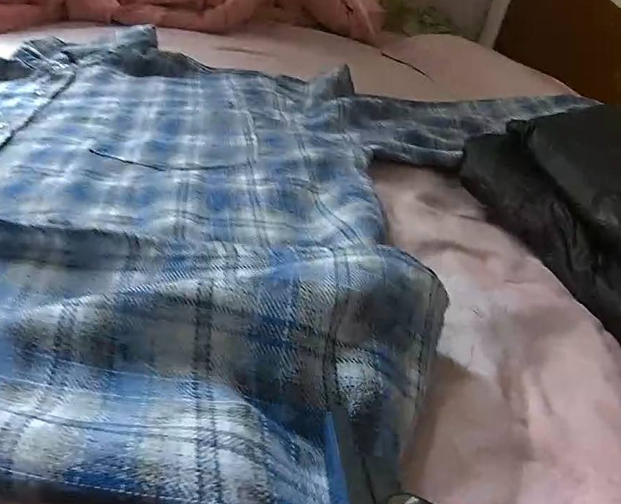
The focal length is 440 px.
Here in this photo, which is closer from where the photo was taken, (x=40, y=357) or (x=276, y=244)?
(x=40, y=357)

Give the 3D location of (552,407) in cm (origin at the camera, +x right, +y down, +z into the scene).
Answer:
(11.7, 7.0, 17.6)

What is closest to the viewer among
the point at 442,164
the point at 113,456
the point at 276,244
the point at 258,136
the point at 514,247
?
the point at 113,456

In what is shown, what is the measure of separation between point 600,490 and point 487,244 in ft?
0.631

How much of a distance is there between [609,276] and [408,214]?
149 millimetres

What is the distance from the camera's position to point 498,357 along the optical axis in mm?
190

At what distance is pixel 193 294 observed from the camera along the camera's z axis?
0.114m

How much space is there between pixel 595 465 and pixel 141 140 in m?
0.349

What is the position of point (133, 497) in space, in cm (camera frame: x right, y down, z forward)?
(-3.4, 4.7, 7.0)

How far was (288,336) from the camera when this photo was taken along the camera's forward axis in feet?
0.379

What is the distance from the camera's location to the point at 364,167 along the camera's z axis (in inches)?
12.56

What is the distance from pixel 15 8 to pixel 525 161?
90.1 cm

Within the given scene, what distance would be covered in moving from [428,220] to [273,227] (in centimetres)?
12.4

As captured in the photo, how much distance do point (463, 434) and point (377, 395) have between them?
5.9cm

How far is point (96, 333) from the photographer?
0.344 feet

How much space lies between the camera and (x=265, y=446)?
9.1cm

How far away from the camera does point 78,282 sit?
0.170 meters

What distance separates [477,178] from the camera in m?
0.352

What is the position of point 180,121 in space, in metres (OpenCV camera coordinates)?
(-0.107, -0.112, 0.347)

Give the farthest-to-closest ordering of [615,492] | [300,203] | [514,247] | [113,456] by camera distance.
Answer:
[514,247] > [300,203] > [615,492] > [113,456]

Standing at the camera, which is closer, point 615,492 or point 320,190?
point 615,492

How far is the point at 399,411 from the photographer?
12.5cm
